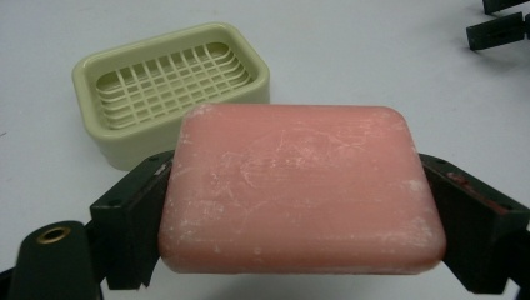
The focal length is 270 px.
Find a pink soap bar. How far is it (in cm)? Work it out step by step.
Location: (300, 196)
Opposite edges: (169, 188), (429, 188)
Span in pixels = 429 - 169 = 260 px
True span: about 7.0 cm
Distance = focal length * true span / span in pixels = 270 * 7.0 / 260 = 7.3 cm
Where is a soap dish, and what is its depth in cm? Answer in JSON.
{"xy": [143, 81], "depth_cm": 20.1}
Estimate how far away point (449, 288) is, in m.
0.148
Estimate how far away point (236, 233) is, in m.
0.065
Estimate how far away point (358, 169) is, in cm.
7.5
